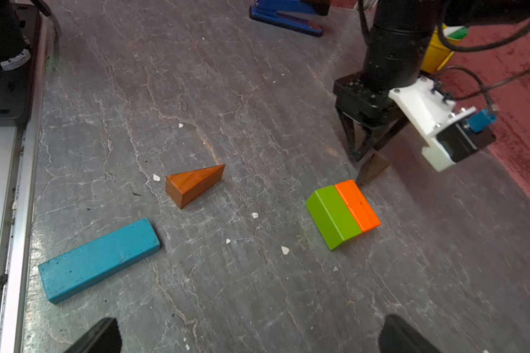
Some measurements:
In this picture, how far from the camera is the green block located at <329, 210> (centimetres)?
30.6
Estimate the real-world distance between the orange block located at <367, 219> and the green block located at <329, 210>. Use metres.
0.047
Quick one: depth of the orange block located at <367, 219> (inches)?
12.3
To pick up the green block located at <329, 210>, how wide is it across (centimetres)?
3.9
